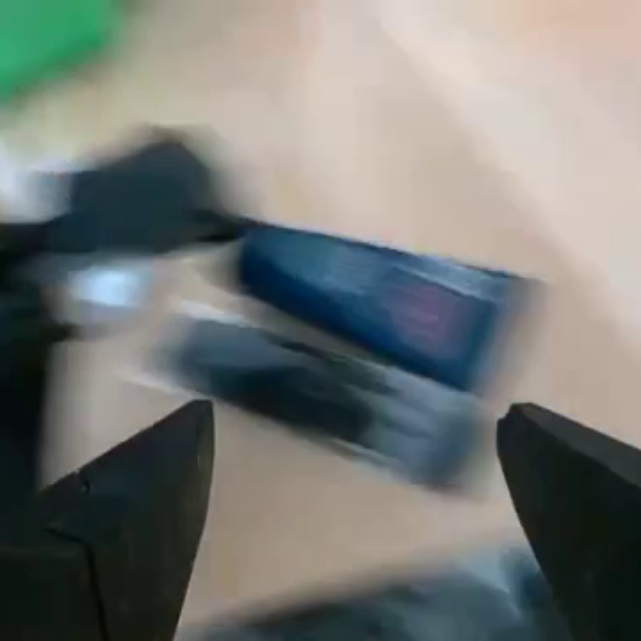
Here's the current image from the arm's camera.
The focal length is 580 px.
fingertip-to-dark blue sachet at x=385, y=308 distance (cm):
8
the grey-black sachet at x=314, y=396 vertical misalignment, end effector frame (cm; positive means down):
3
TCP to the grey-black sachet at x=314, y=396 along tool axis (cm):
7
